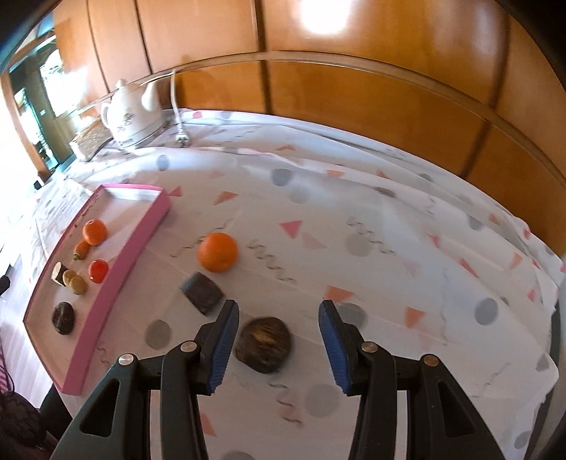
1. Point to a dark brown fruit, then give the depth in centimeters.
(264,343), 15.8cm
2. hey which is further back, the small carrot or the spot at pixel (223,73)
I don't see the small carrot anywhere in the frame.
3. How far apart, point to point, are the spot at pixel (254,172) and the spot at pixel (295,258)? [centimeters]
14.9cm
